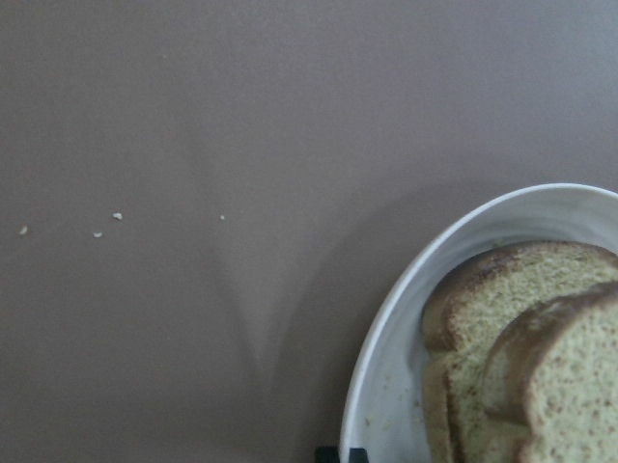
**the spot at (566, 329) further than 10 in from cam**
no

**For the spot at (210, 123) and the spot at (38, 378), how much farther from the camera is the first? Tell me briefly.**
Close to 1.0 in.

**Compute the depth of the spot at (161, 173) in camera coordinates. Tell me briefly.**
Roughly 6.3 in from the viewpoint.

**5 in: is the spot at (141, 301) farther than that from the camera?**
yes

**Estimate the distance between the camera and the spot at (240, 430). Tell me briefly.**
It's about 6.3 in away.

